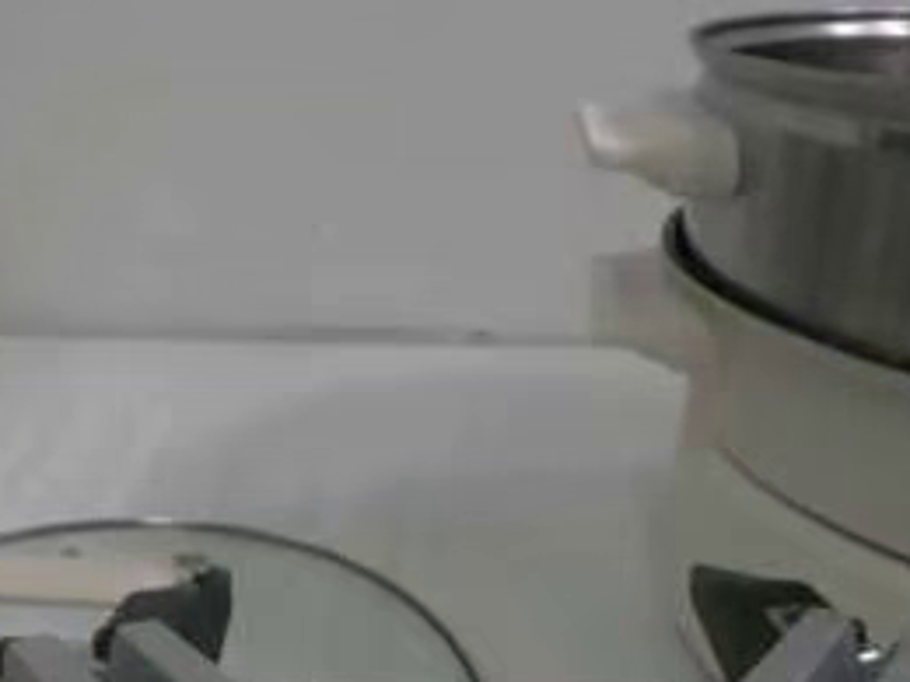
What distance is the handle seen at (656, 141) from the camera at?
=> The distance from the camera to the handle seen at (656, 141) comes out to 14.1 inches.
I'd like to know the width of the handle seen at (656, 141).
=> The handle seen at (656, 141) is roughly 1.8 inches across.
